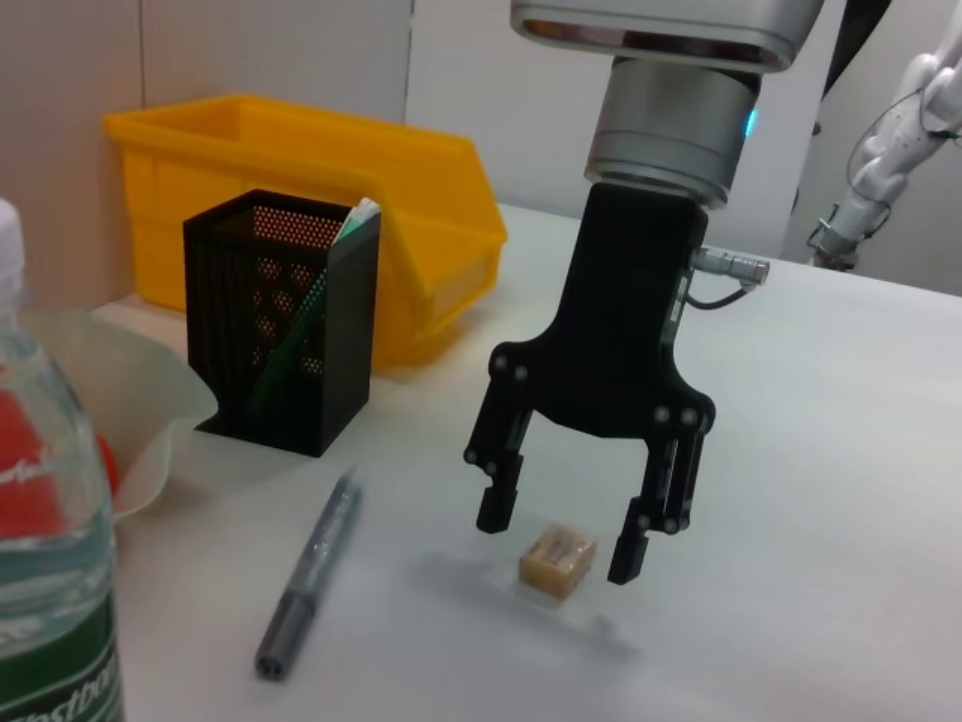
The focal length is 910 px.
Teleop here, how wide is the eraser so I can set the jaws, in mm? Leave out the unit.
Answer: 26
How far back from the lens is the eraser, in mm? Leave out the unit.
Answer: 381
